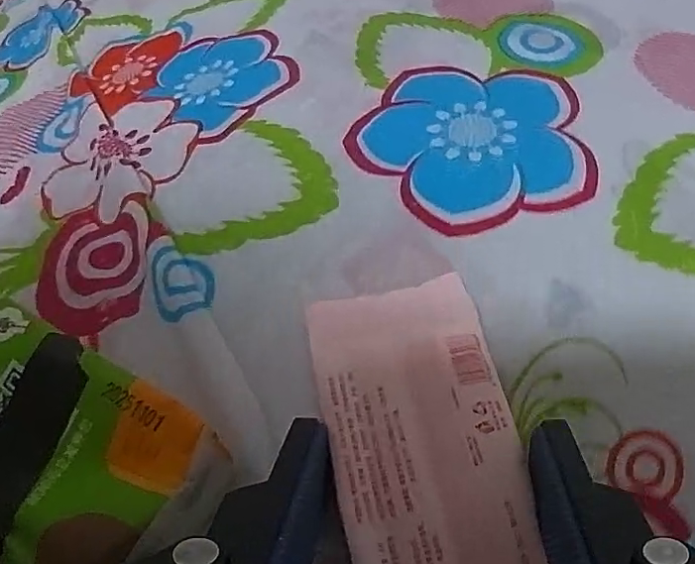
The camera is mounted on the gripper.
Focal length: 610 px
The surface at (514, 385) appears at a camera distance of 13.3 cm.
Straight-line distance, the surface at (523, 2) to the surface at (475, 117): 9.2 cm.
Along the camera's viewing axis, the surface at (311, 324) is 14.7 cm out.
